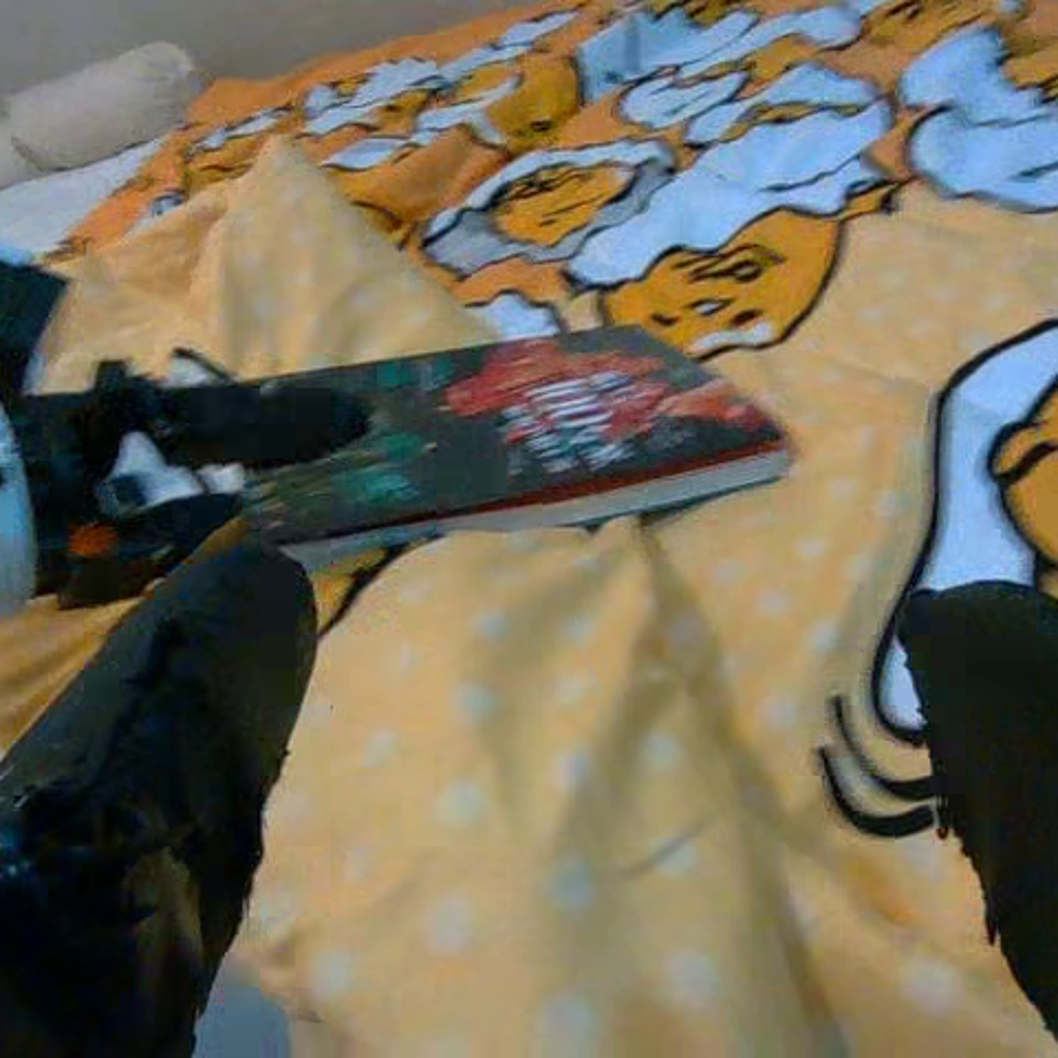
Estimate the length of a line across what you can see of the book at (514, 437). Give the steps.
Real size: about 19.3 cm
Edges: (250, 476), (750, 403)
Size in pixels = sqrt((750 - 250)^2 + (476 - 403)^2) = 505 px
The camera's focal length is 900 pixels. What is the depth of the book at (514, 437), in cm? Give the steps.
Distance = focal length * real size / size in pixels = 900 * 19.3 / 505 = 34.4 cm
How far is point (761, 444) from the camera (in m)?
0.33
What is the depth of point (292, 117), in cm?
102.6
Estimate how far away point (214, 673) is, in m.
0.08
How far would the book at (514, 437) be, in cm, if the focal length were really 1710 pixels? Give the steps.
Distance = focal length * real size / size in pixels = 1710 * 19.3 / 505 = 65.4 cm
